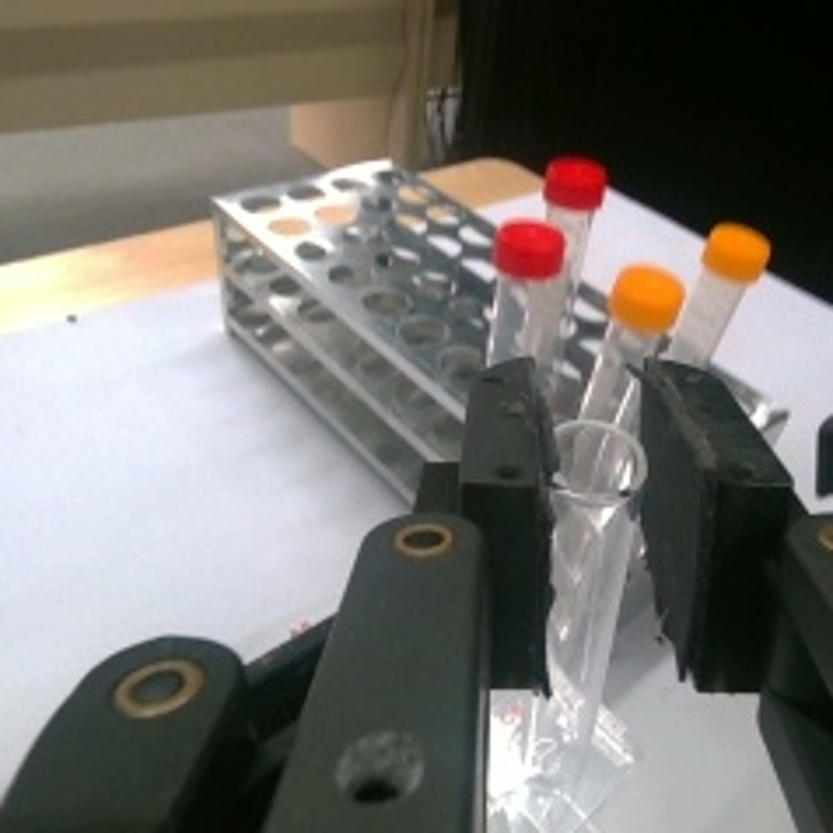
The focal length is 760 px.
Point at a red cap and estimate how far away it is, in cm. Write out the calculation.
Position in the image: (530, 239)
Endpoints: (495, 248), (561, 248)
Span in pixels = 561 - 495 = 66 px
Actual span ≈ 1.9 cm
Distance = focal length × actual span / span in pixels = 760 × 1.9 / 66 = 21.9 cm
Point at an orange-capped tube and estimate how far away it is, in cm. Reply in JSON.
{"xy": [736, 253], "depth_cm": 25.0}
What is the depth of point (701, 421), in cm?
9.1
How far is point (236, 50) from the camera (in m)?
1.486
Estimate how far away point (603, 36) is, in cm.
124.6
